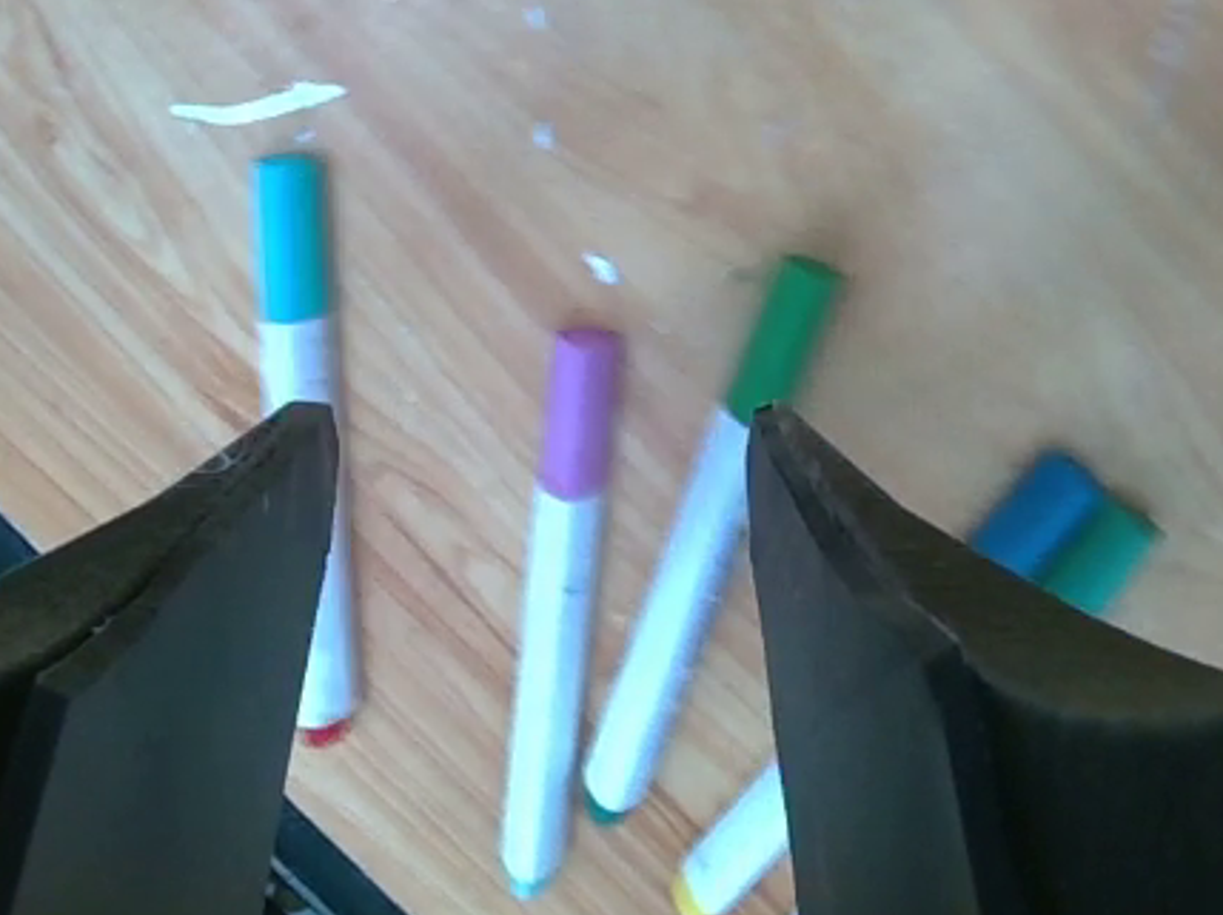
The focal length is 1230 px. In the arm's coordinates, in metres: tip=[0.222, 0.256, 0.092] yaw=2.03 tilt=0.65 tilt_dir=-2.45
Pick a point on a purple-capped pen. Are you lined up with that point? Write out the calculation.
Purple-capped pen: pixel (571, 477)
Where the gripper would land, going straight down: (632, 281)
Error right in the image ≈ -0.010 m
Error up in the image ≈ -0.035 m
Image right, in the arm's axes = (cos(yaw), sin(yaw)) = (cos(2.03), sin(2.03)) = (-0.443, 0.896)
Image up, in the arm's axes = (-sin(yaw), cos(yaw)) = (-0.896, -0.443)
Move = error right × image right + error up × image up = -0.010 × (-0.443, 0.896) + (-0.035) × (-0.896, -0.443) = (0.036, 0.007) m
New position = tip + move = (0.222, 0.256) + (0.036, 0.007) = (0.258, 0.263) m
Length of the move = √(0.036² + 0.007²) = 0.037 m
Lined up (within 0.02 m)? 0.037 ≥ 0.02, so no
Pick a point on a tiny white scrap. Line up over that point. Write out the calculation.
Tiny white scrap: pixel (312, 92)
Where the gripper would land, going straight down: (632, 281)
Error right in the image ≈ -0.059 m
Error up in the image ≈ 0.034 m
Image right, in the arm's axes = (cos(yaw), sin(yaw)) = (cos(2.03), sin(2.03)) = (-0.443, 0.896)
Image up, in the arm's axes = (-sin(yaw), cos(yaw)) = (-0.896, -0.443)
Move = error right × image right + error up × image up = -0.059 × (-0.443, 0.896) + 0.034 × (-0.896, -0.443) = (-0.004, -0.068) m
New position = tip + move = (0.222, 0.256) + (-0.004, -0.068) = (0.218, 0.188) m
Length of the move = √((-0.004)² + (-0.068)²) = 0.068 m
Lined up before the move (within 0.02 m)? 0.068 ≥ 0.02, so no
